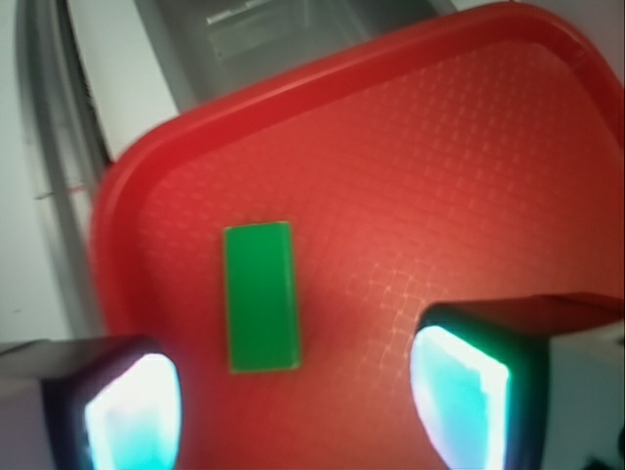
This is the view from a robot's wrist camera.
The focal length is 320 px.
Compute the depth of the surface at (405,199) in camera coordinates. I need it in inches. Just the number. 6.1
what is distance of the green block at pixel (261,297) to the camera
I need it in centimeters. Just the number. 13.4
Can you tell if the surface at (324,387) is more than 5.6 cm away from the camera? yes
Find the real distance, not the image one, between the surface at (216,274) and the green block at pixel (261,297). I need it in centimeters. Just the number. 2.7
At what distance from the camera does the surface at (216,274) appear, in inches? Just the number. 5.8
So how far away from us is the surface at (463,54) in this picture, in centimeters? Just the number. 17.3
